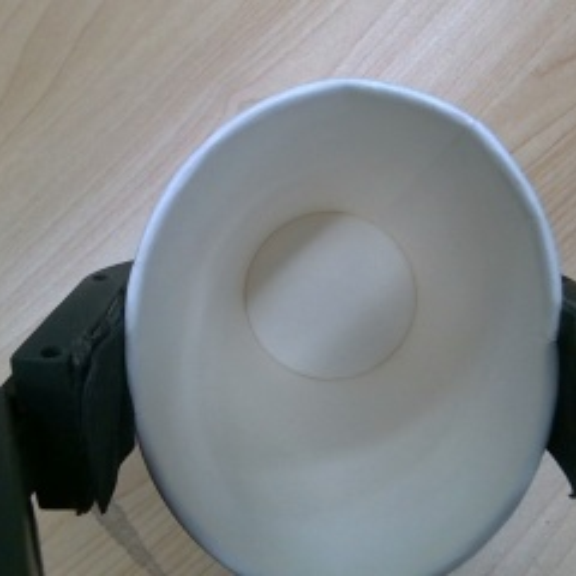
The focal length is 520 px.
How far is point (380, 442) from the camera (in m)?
0.11
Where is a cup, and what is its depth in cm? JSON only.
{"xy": [342, 370], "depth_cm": 15.5}
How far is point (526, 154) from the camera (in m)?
0.17
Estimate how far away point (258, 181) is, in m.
0.10
